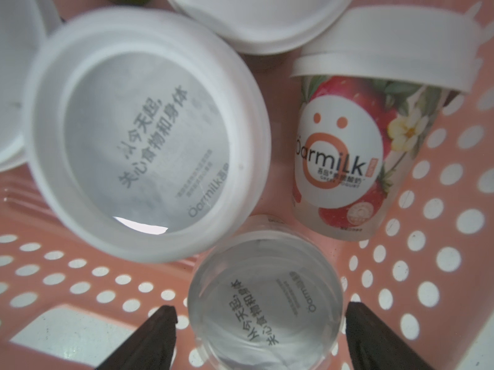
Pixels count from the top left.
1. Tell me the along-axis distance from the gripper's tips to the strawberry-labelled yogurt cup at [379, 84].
2.4 centimeters ahead.
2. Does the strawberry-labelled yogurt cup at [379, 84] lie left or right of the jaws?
Looks like right.
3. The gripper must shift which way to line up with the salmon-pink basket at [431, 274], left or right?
Right, as far as I can tell.
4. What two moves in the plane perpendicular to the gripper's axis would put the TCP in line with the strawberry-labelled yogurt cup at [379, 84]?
Move 4.8 centimeters to the right and 8.7 centimeters up.
